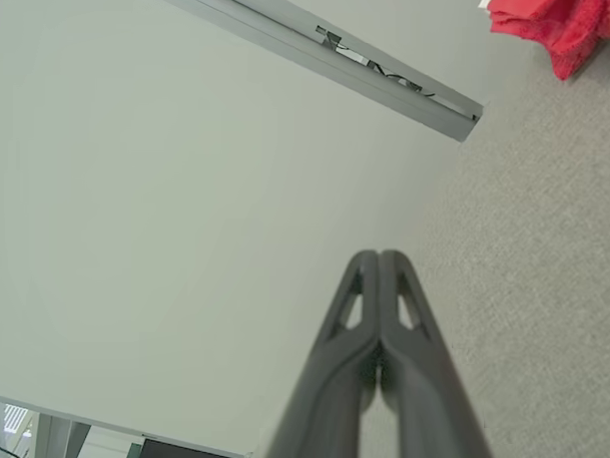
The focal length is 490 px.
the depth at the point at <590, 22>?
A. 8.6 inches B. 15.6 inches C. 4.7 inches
A.
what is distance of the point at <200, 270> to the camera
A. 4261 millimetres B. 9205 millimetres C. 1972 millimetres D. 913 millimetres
D.
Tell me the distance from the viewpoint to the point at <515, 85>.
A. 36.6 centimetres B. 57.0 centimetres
A.
